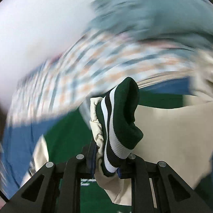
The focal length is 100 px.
From this vantage point, how far off is the spot at (162, 59)?
[1] 64.4 centimetres [2] 17.1 centimetres [3] 8.8 centimetres [4] 33.2 centimetres
Answer: 4
From this vantage point, how far off is the spot at (99, 132)?
[1] 27.9 centimetres [2] 16.8 centimetres [3] 6.0 centimetres [4] 10.1 centimetres
Answer: 4
From this vantage point, how far off is the spot at (130, 141)?
[1] 4.1 centimetres [2] 6.1 centimetres
Answer: 2
From this vantage point, how far off is the spot at (154, 129)?
[1] 21.0 centimetres [2] 129.7 centimetres [3] 38.6 centimetres [4] 70.8 centimetres
Answer: 1
From this vantage point, how far off is the spot at (177, 73)?
[1] 15.8 centimetres [2] 28.8 centimetres [3] 8.6 centimetres
Answer: 2
From this vantage point, how far off is the spot at (55, 47)?
[1] 152.7 centimetres [2] 75.6 centimetres [3] 37.5 centimetres [4] 308.2 centimetres
Answer: 2
How far apart are the spot at (55, 47) and the spot at (130, 141) in real space, point to point?
[1] 219.3 centimetres [2] 459.6 centimetres [3] 104.7 centimetres
Answer: 3
